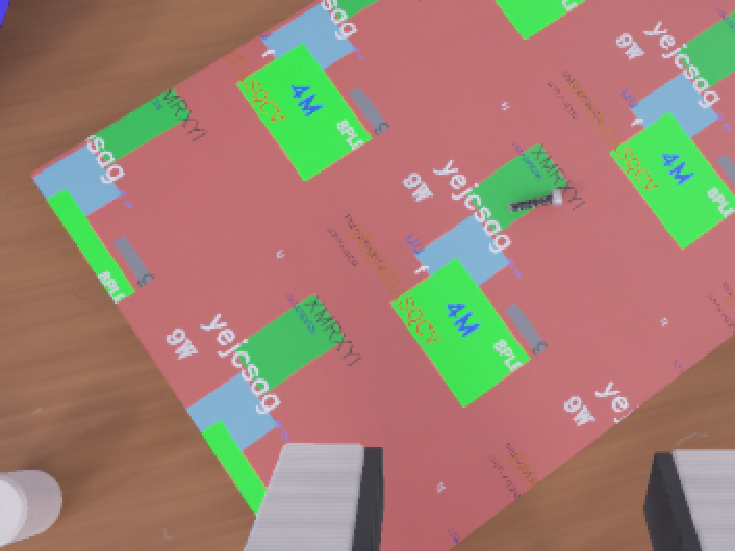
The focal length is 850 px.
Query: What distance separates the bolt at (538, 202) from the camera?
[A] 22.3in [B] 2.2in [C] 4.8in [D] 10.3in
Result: D
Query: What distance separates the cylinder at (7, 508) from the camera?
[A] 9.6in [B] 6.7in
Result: A
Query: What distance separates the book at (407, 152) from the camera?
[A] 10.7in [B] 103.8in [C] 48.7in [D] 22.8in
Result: A
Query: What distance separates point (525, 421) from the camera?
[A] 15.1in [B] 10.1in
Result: B
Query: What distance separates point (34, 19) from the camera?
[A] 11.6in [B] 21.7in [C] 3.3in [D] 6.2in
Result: A
